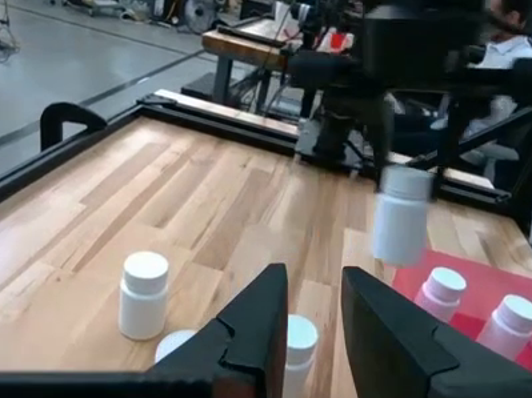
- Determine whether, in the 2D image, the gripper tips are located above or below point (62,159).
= Below.
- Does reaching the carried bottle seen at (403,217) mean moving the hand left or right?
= right
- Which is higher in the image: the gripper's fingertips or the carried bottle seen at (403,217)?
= The carried bottle seen at (403,217).
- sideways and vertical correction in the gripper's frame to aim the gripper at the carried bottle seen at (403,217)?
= Right 7.9 cm, down 5.5 cm.
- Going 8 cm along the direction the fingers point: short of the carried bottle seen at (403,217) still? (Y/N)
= Y.
